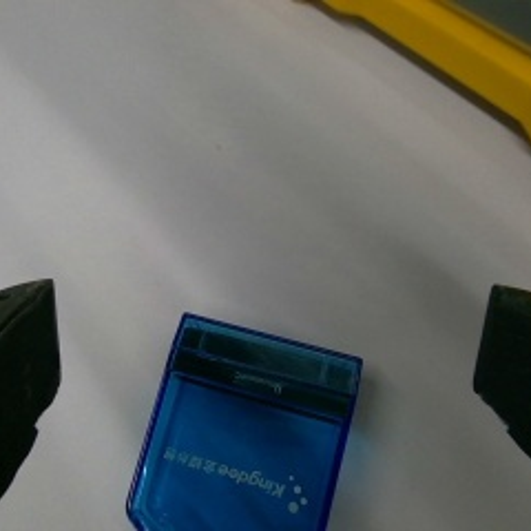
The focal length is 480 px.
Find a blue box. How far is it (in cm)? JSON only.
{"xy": [248, 441], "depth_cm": 12.0}
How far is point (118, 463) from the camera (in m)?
0.14
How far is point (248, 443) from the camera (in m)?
0.12
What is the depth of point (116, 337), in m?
0.16
